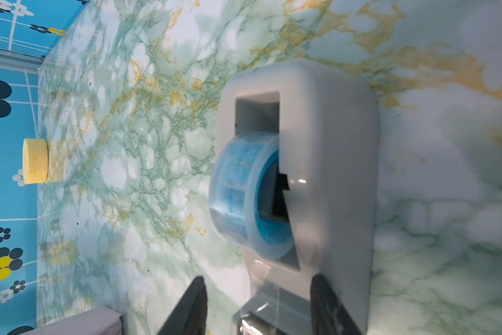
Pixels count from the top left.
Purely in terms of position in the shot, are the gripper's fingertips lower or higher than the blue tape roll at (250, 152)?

lower

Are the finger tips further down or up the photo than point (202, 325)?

up

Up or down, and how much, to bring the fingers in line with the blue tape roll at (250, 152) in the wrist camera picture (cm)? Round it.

up: 5 cm

